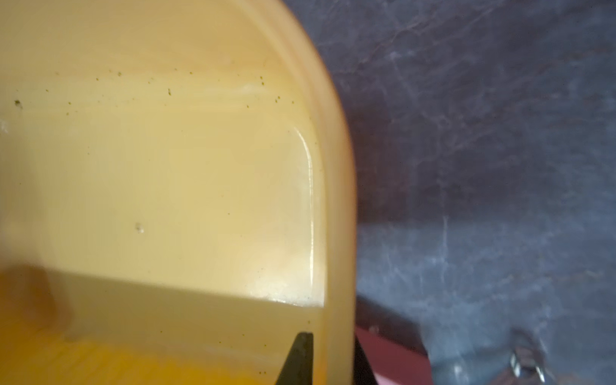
the spot at [471, 324] distance to camera (m): 0.12
farthest of the spot at [182, 350] and the pink clip at pixel [405, 377]: spot at [182, 350]
camera range gap the spot at [375, 287] over the spot at [482, 95] (m): 0.02
viewer distance to the spot at [266, 199] (m): 0.13
line length the spot at [482, 95] to the pink clip at pixel [405, 377] (m): 0.13
distance camera to the spot at [377, 112] (m): 0.13
the spot at [396, 156] camera range (m): 0.13
